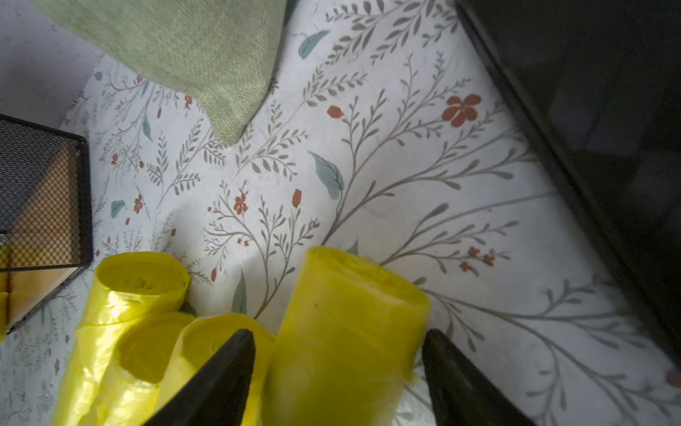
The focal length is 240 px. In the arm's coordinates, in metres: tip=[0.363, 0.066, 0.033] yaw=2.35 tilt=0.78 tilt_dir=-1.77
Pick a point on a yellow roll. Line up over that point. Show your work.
Yellow roll: pixel (342, 324)
Spot straight below the gripper: (339, 344)
Gap right in the picture: about 0.012 m
Gap up in the picture: about 0.014 m
Picture right, in the arm's axes = (cos(yaw), sin(yaw)) = (cos(2.35), sin(2.35)) = (-0.703, 0.711)
Picture up, in the arm's axes = (-sin(yaw), cos(yaw)) = (-0.711, -0.703)
Move = gap right * picture right + gap up * picture up = 0.012 * (-0.703, 0.711) + 0.014 * (-0.711, -0.703) = (-0.018, -0.001) m
Target = tip + move = (0.363, 0.066) + (-0.018, -0.001) = (0.345, 0.065) m
Length of the move = sqrt((-0.018)^2 + (-0.001)^2) = 0.018 m
Lined up before the move (within 0.02 m)? 0.018 < 0.02, so yes
